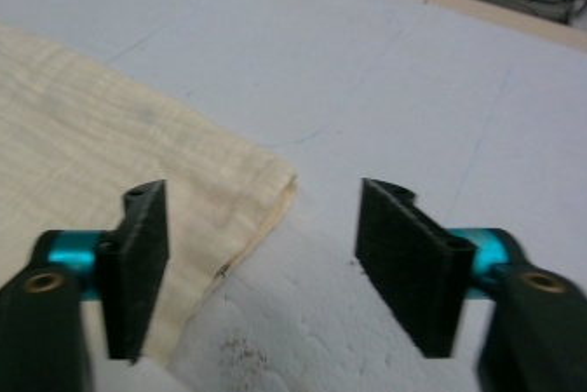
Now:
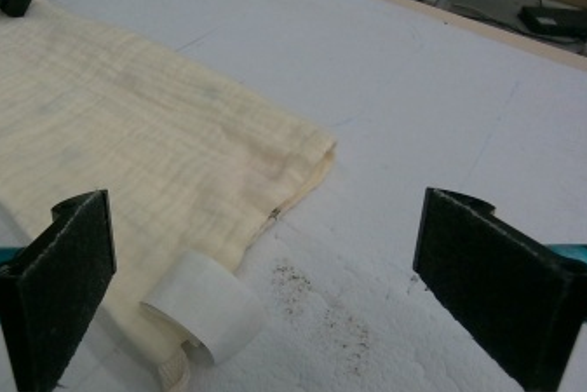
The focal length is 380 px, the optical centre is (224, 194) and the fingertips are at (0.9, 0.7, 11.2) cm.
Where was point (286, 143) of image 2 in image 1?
[235, 179]
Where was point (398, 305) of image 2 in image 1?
[375, 381]
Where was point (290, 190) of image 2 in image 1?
[239, 241]
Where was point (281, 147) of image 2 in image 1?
[229, 184]
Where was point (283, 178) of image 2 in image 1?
[231, 226]
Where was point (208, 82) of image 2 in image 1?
[142, 104]
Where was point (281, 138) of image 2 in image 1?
[229, 173]
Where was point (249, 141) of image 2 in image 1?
[192, 178]
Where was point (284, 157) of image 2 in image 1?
[233, 198]
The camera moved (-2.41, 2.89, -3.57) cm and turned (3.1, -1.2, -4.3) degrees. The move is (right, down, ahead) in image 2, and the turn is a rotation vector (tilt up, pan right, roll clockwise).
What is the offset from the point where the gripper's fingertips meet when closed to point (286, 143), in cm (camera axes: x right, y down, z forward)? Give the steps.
Match in image 1: (235, 179)
Lens distortion: small
Corrected for the turn = (235, 179) rotated by (-3.1, 1.2, 4.3) degrees = (243, 201)
Parallax in y = 201 - 143 = 58 px
Pixels from centre = 201 - 194 = 7 px
Depth = (focal length · move down - pixels from centre · move ahead) / parallax = (380 · 2.89 - 7 · (-3.57)) / 58 = (1098.2 - (-24.99)) / 58 = 1123.19 / 58 = 19.4 cm
Right of the camera = (x - centre x) · depth / focal length = (286 - 224) · 19.4 / 380 = 3.2 cm
Down from the camera = (y - centre y) · depth / focal length = (143 - 194) · 19.4 / 380 = -2.6 cm
Offset = (right, down, depth) - fingertips = (3.2, -2.6, 19.4) - (0.9, 0.7, 11.2) = (2.3, -3.3, 8.2) cm
Between the fingers? no
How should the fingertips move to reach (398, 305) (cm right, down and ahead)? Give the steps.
Match in image 1: (375, 381)
Lens distortion: small
Corrected for the turn = (375, 381) rotated by (-3.1, 1.2, 4.3) degrees = (373, 421)
Parallax in y = 421 - 305 = 116 px
Pixels from centre = 421 - 194 = 227 px
Depth = (focal length · move down - pixels from centre · move ahead) / parallax = (380 · 2.89 - 227 · (-3.57)) / 116 = (1098.2 - (-810.39)) / 116 = 1908.59 / 116 = 16.5 cm
Right of the camera = (x - centre x) · depth / focal length = (398 - 224) · 16.5 / 380 = 7.6 cm
Down from the camera = (y - centre y) · depth / focal length = (305 - 194) · 16.5 / 380 = 4.8 cm
Offset = (right, down, depth) - fingertips = (7.6, 4.8, 16.5) - (0.9, 0.7, 11.2) = (6.7, 4.1, 5.3) cm
Between the fingers? no
